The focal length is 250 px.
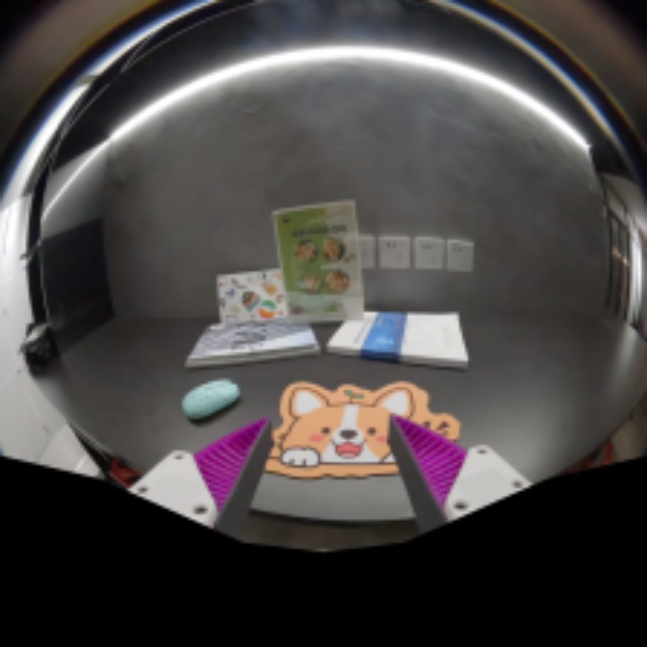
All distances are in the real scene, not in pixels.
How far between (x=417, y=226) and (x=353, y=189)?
0.206m

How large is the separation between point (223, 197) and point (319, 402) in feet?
2.178

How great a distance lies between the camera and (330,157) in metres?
0.601

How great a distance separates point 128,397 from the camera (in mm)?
385

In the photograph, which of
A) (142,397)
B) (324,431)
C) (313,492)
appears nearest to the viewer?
(313,492)

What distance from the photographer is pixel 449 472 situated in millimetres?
82

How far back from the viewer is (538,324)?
594 millimetres

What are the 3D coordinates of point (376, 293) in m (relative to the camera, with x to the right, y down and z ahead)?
(0.154, -0.086, 0.723)

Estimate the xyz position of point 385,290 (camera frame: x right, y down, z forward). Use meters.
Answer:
(0.179, -0.095, 0.718)

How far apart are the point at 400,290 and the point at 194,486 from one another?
714mm

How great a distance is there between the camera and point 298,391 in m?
0.415

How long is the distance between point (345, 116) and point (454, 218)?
43.8 cm

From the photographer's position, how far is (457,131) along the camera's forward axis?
1.660ft

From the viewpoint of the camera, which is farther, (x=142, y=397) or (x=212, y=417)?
(x=142, y=397)

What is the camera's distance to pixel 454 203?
0.599m

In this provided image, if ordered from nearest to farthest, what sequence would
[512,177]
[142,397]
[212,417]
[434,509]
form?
[434,509]
[212,417]
[142,397]
[512,177]

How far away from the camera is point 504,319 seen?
65.8cm

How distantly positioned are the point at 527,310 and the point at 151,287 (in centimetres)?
139.8

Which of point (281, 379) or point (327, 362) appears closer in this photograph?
point (281, 379)

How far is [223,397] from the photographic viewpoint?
37.2 centimetres

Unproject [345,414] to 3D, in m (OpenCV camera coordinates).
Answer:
(0.031, 0.135, 0.355)

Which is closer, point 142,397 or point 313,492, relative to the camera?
point 313,492

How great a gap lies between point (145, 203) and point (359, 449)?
1.037 m
